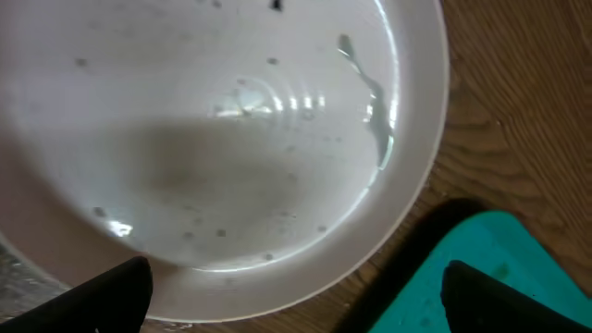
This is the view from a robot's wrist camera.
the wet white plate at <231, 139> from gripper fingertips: 3.0 in
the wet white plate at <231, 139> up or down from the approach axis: up
